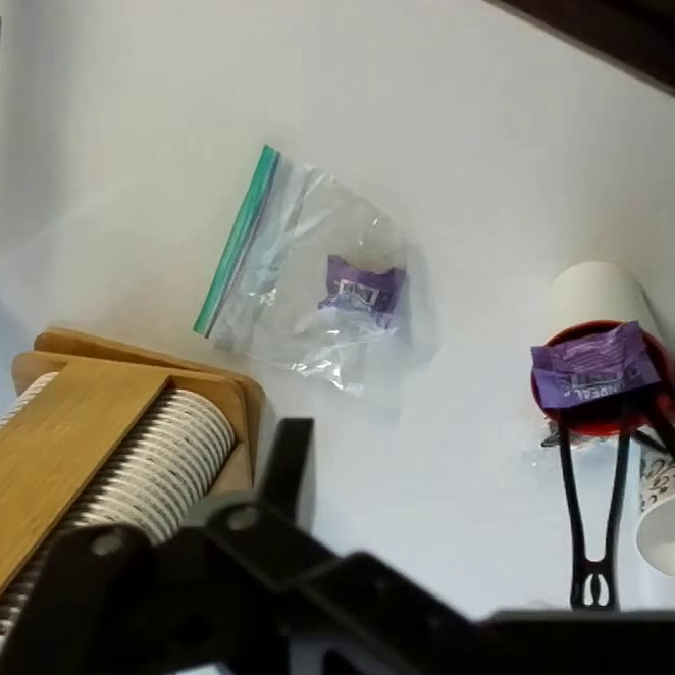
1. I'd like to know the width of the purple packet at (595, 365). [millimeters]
Around 41 mm.
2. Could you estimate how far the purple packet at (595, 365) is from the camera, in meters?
Around 0.464 m.
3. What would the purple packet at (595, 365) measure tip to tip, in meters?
Around 0.070 m.
